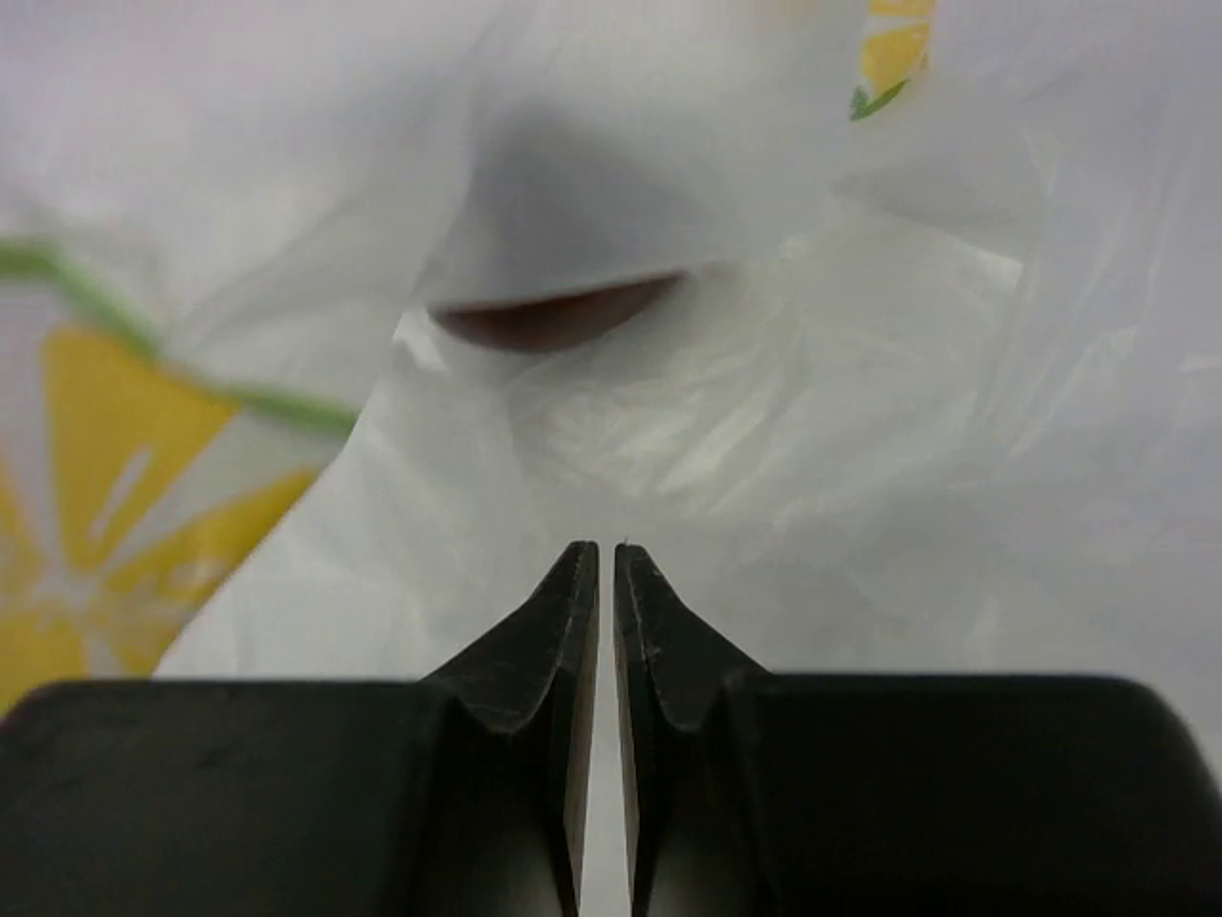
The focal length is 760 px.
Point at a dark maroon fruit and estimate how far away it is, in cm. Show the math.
Position in the image: (556, 316)
Edges: (558, 299), (566, 348)
Size in the image = sqrt((566 - 558)^2 + (348 - 299)^2) = 50 px
Actual size ≈ 1.5 cm
Distance = focal length * actual size / size in the image = 760 * 1.5 / 50 = 22.8 cm
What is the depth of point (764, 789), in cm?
3.3
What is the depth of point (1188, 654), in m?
0.17
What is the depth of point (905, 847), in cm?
2.9
